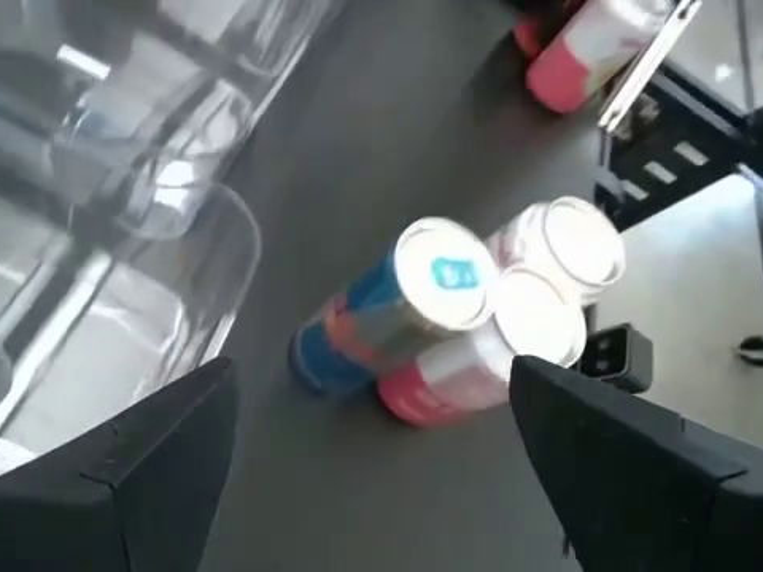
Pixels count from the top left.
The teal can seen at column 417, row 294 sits 103 mm from the gripper's fingertips.
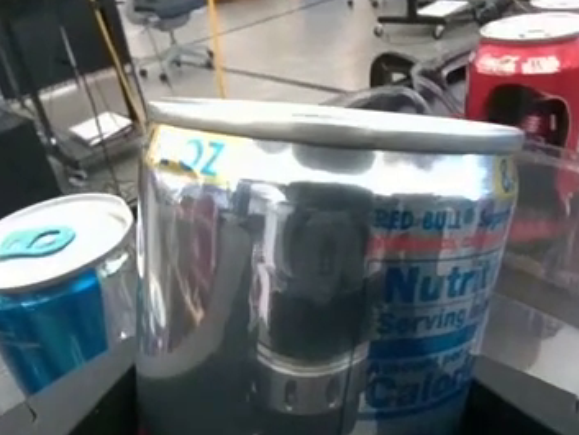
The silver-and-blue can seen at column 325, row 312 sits 45 mm from the gripper's fingertips.
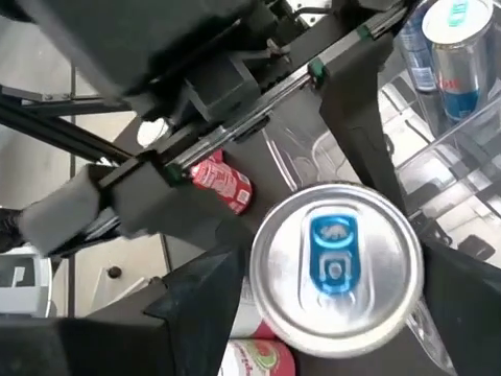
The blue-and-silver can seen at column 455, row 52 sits 247 mm from the gripper's fingertips.
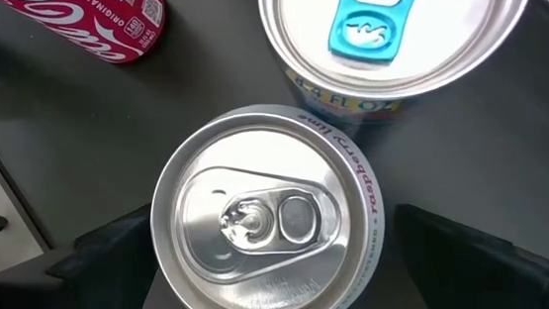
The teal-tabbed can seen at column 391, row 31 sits 64 mm from the gripper's fingertips.
